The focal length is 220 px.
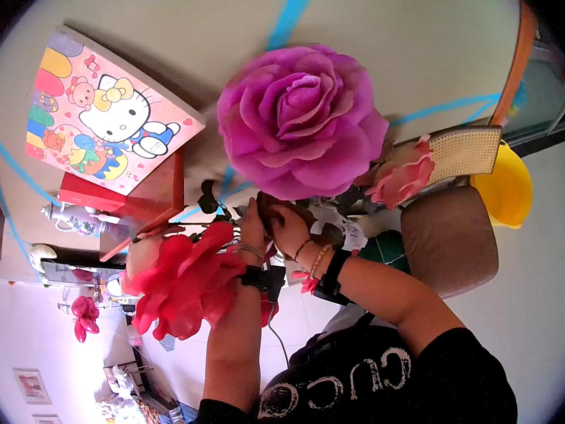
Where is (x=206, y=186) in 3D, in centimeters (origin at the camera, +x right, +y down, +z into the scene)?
(-20.8, -7.2, 57.1)

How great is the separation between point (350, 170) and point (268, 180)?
0.299 ft

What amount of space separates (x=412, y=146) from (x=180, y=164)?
44.9 centimetres

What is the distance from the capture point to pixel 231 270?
26.3cm

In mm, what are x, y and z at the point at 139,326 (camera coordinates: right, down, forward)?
(-171, 133, 190)

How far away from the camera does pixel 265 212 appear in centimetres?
44.8

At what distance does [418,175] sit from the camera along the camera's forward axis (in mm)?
343

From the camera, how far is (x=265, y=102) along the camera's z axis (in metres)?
0.21

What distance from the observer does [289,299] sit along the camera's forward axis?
138.6 cm

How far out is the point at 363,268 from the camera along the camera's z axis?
11.82 inches

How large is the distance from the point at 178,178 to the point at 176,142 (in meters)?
0.06

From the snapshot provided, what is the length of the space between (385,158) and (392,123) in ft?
0.38

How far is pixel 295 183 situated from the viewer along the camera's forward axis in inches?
9.86

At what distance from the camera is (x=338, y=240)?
530 mm

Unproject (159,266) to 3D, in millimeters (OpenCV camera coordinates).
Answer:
(-132, 56, 200)

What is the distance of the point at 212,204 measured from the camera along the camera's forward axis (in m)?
0.55
